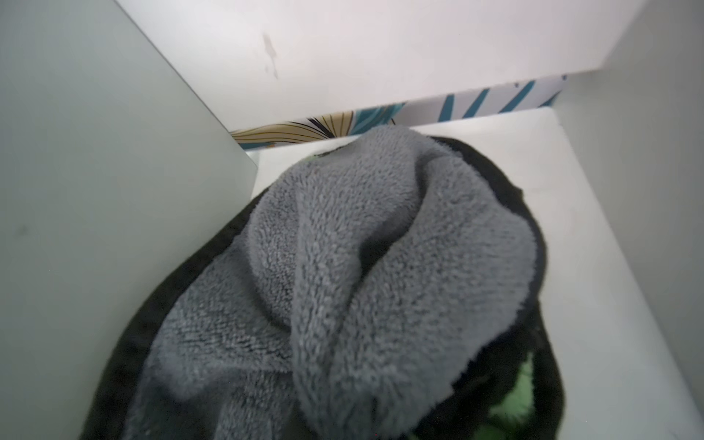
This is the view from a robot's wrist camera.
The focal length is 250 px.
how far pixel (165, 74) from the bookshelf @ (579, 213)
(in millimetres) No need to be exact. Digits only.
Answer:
181
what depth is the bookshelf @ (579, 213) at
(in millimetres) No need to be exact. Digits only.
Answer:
107
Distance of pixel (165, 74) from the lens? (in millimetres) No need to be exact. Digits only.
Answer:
98
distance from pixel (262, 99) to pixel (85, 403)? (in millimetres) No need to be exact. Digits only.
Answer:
113
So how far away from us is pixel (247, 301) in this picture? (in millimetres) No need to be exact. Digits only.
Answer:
76
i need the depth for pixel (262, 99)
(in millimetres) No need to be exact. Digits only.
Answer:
116
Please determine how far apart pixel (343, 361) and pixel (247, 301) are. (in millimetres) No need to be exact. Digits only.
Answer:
33
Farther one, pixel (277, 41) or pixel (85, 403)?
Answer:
pixel (277, 41)
